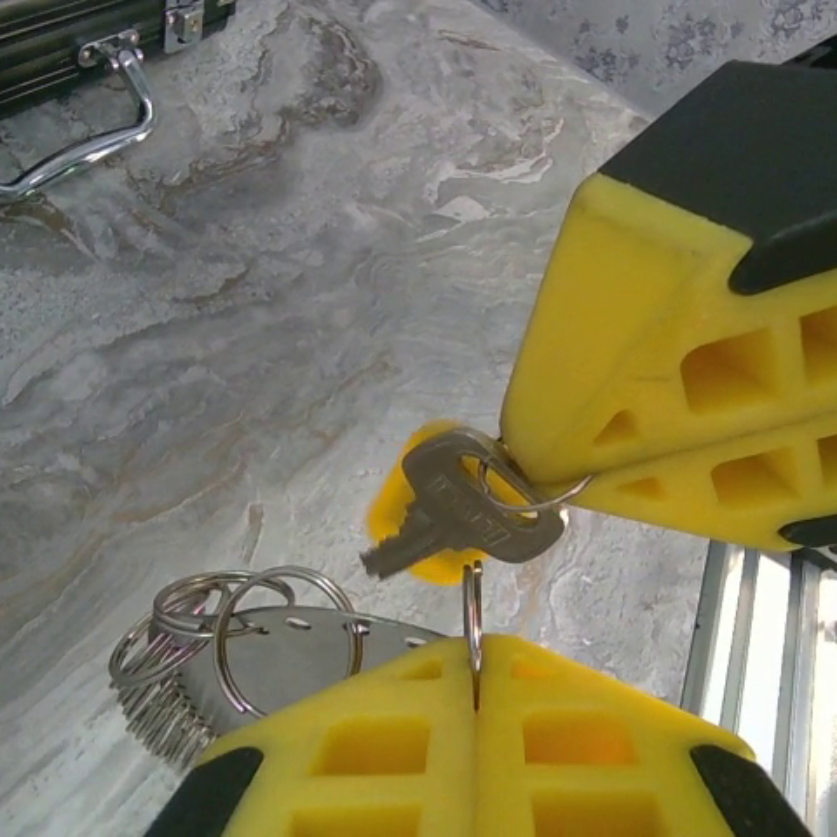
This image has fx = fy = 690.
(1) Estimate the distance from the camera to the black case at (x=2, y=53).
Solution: 28.3 cm
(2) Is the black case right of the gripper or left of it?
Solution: left
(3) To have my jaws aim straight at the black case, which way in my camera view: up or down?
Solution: up
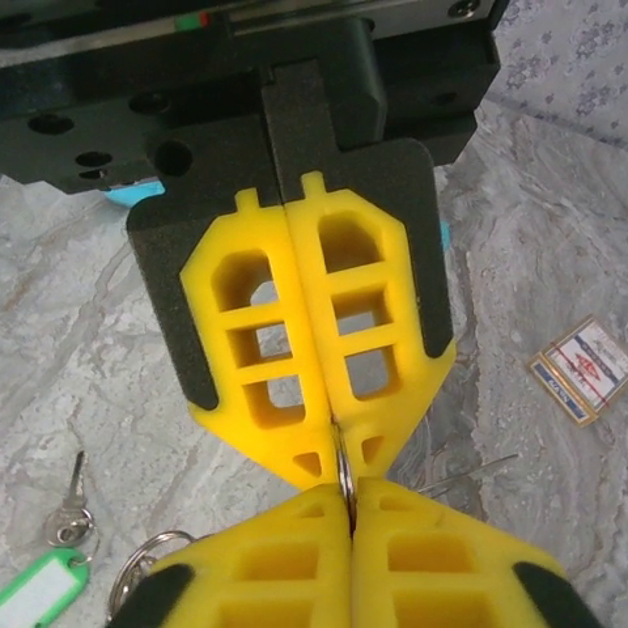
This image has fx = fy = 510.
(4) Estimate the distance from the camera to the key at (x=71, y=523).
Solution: 22.0 cm
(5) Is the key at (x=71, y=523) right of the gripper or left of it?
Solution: left
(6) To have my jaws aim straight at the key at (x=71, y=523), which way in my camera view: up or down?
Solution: down
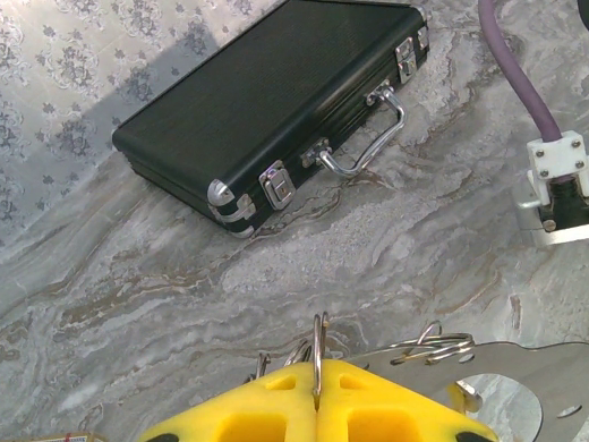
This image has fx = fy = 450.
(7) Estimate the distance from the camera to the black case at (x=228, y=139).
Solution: 38.8 cm
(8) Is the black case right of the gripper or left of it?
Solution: left
